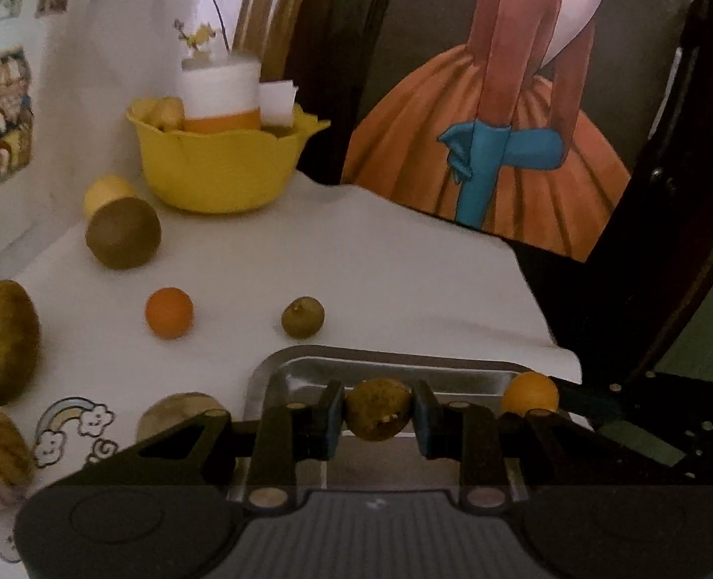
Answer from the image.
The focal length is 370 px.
Checking: how far is the large brown fruit at <124, 233> from my camera right now? Answer: 23.9 cm.
The yellow bowl at <219, 173> or the small green-brown fruit at <302, 318>, which one's closer? Answer: The small green-brown fruit.
What distance separates the metal tray at <389, 361> from the camera? Answer: 22.9 cm.
Given pixel <378, 484> and pixel <324, 447>, return the one farther from the camera. Answer: Pixel <378, 484>.
Is it the case that the painting at <499, 143> lies farther from the camera than pixel <229, 385>? Answer: Yes.
From the camera, how far is the small brown-green fruit at <378, 413>? Answer: 12.0 cm.
Quick one: depth of pixel <610, 181>? Answer: 63.5 cm.
